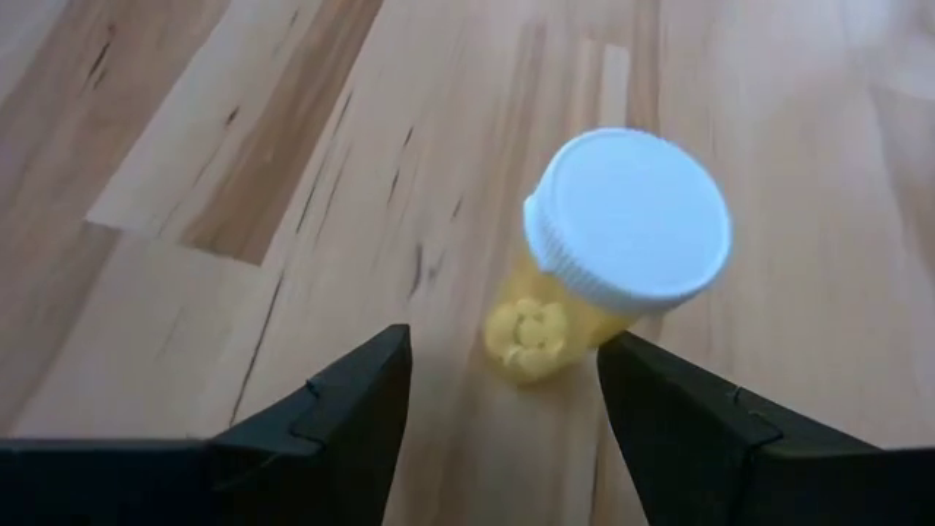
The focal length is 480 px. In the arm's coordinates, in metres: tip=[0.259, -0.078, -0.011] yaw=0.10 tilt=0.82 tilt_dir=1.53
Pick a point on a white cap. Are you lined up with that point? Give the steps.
White cap: pixel (624, 211)
Spot straight below the gripper: (514, 349)
Error right in the image ≈ 0.002 m
Error up in the image ≈ 0.002 m
Image right, in the arm's axes = (cos(yaw), sin(yaw)) = (cos(0.10), sin(0.10)) = (0.995, 0.100)
Image up, in the arm's axes = (-sin(yaw), cos(yaw)) = (-0.100, 0.995)
Move = error right × image right + error up × image up = 0.002 × (0.995, 0.100) + 0.002 × (-0.100, 0.995) = (0.002, 0.002) m
New position = tip + move = (0.259, -0.078) + (0.002, 0.002) = (0.261, -0.076) m
Distance to move = √(0.002² + 0.002²) = 0.003 m
Lined up (within 0.02 m)? 0.003 < 0.02, so yes
